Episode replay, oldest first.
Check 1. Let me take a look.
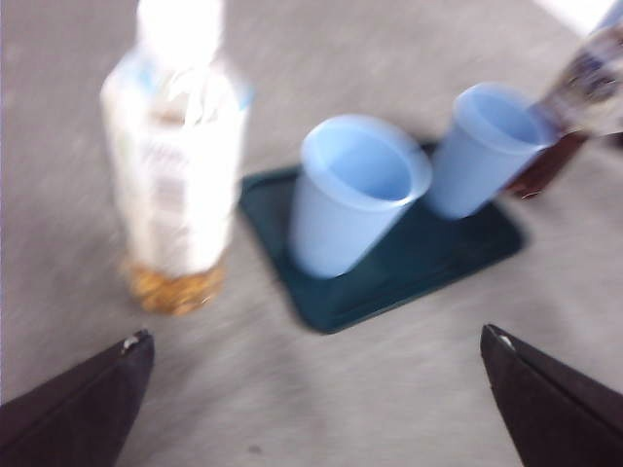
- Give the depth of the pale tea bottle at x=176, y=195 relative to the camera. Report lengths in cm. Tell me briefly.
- Close to 20.9 cm.
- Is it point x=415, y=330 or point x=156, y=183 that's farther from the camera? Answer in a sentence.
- My answer is point x=415, y=330.
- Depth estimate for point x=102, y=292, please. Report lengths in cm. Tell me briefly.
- Estimated at 30.8 cm.
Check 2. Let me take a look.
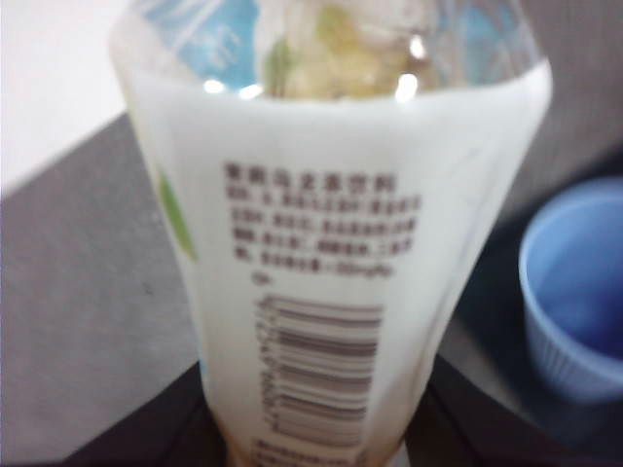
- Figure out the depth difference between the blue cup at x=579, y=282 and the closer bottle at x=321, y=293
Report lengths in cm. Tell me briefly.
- 18.7 cm, approximately.
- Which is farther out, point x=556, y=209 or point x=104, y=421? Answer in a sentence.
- Point x=104, y=421, it's more distant.
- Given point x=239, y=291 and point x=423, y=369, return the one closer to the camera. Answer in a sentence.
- Point x=239, y=291 is nearer the lens.
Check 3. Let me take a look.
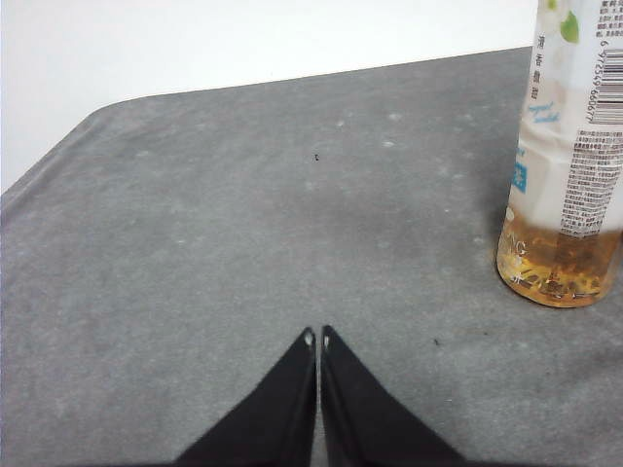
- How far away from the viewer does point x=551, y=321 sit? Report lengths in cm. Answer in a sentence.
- The camera is 24.9 cm from point x=551, y=321.
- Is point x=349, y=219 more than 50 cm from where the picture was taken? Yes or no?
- no
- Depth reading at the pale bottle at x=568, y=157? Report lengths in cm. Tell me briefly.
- Depth: 19.6 cm.
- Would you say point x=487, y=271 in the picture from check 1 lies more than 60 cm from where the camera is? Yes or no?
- no
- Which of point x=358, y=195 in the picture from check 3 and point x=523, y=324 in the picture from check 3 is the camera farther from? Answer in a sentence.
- Point x=358, y=195 in the picture from check 3 lies farther out.
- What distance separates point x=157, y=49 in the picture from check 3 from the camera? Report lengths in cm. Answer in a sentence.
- The depth is 63.9 cm.
